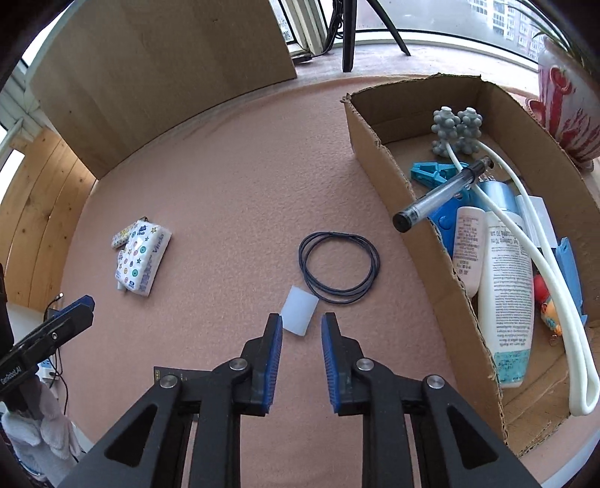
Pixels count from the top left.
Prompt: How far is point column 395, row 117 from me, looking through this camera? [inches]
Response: About 6.5 in.

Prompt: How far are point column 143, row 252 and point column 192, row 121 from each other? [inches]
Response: About 10.9 in.

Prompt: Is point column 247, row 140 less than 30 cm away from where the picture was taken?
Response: Yes.

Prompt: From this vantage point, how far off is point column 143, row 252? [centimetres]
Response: About 19.6 cm.

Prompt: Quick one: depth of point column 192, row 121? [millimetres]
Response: About 326 mm.

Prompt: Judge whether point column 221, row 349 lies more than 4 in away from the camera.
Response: Yes.

